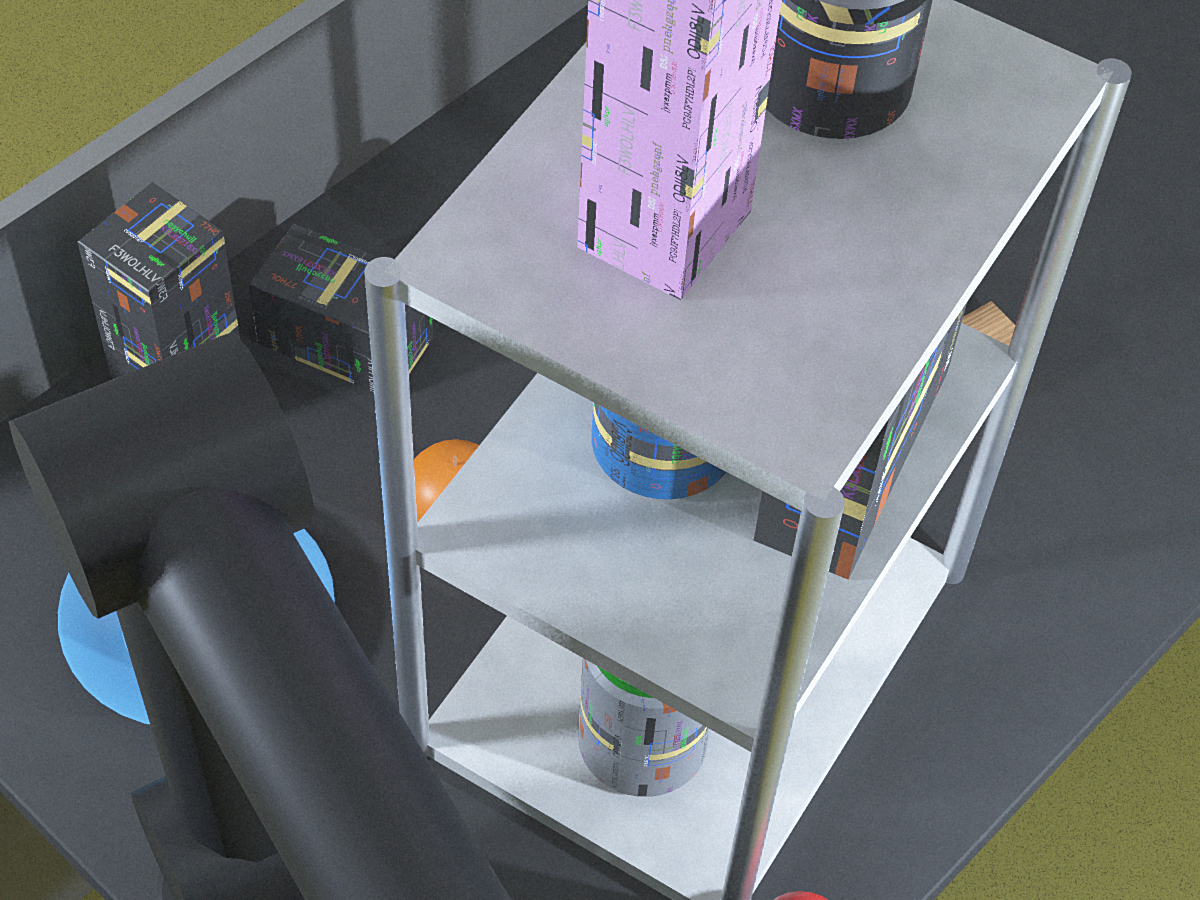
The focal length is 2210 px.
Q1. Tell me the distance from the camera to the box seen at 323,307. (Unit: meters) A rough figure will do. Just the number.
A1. 1.7

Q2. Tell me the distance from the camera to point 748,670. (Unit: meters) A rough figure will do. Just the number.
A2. 1.3

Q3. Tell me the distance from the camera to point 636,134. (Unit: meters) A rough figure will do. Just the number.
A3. 1.0

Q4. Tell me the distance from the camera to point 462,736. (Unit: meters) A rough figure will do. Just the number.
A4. 1.5

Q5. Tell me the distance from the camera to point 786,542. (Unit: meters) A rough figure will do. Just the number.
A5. 1.3

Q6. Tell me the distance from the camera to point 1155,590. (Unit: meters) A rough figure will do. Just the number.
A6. 1.6

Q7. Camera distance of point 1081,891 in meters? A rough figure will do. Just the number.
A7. 2.3

